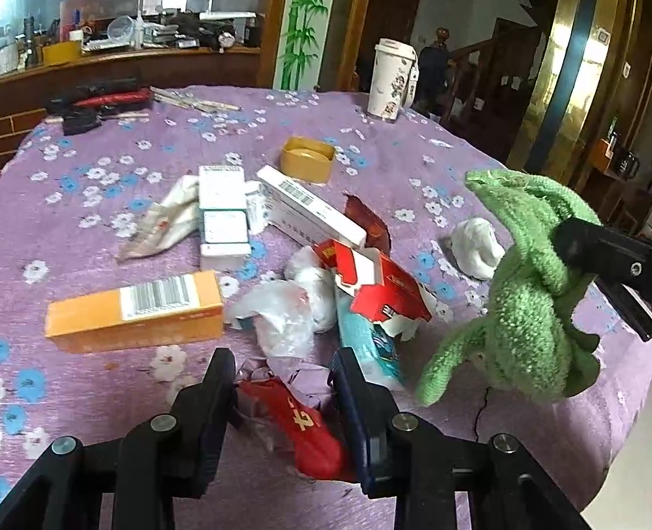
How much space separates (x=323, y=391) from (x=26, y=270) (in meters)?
0.27

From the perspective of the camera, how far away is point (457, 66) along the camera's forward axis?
2.66m

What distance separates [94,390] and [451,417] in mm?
228

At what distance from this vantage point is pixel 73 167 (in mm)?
331

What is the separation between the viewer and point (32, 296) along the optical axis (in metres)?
0.19

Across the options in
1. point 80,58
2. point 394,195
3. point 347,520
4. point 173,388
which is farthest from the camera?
point 80,58

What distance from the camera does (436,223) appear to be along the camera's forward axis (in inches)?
15.65

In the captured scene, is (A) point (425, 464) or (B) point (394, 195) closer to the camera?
(A) point (425, 464)

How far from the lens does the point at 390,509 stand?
14.8 cm

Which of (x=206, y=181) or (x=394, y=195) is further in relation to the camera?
(x=394, y=195)

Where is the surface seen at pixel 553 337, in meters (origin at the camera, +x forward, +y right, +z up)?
(0.118, 0.097, -0.030)

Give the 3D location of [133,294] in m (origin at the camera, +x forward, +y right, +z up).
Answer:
(0.164, -0.104, -0.016)

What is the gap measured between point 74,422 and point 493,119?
11.852 feet

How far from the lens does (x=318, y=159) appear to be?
1.283ft

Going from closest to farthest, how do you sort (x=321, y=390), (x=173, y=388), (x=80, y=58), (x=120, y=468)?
(x=120, y=468), (x=321, y=390), (x=173, y=388), (x=80, y=58)

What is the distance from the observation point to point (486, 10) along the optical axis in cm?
362.5

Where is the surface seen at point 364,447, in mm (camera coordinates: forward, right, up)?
(74, 10, -44)

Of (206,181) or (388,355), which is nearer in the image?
(388,355)

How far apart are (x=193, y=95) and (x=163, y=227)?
0.53 meters

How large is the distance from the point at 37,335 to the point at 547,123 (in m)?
2.29

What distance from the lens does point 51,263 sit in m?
0.22

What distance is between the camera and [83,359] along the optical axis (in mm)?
169

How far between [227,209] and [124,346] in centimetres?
12.3
